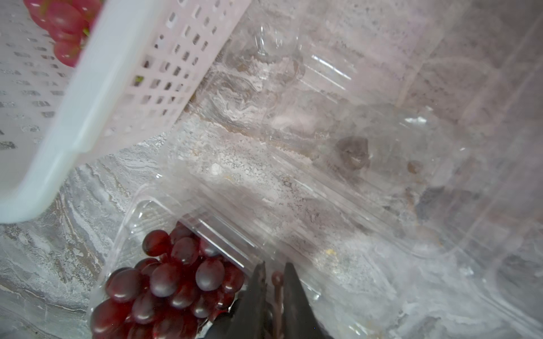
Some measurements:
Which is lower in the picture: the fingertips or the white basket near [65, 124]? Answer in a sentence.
In the picture, the fingertips appear lower than the white basket near [65, 124].
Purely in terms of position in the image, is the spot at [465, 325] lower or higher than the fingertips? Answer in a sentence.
The spot at [465, 325] is lower in the image.
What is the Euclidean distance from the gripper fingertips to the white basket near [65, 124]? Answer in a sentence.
I'd put it at 10.2 centimeters.
